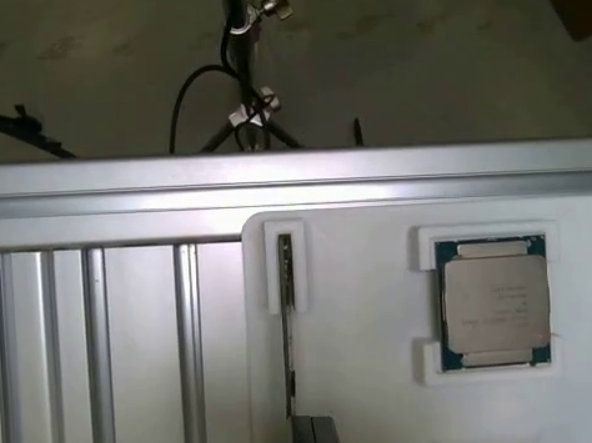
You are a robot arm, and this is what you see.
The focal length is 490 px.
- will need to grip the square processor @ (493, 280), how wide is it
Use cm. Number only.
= 4.3
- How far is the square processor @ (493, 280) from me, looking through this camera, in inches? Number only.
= 7.7
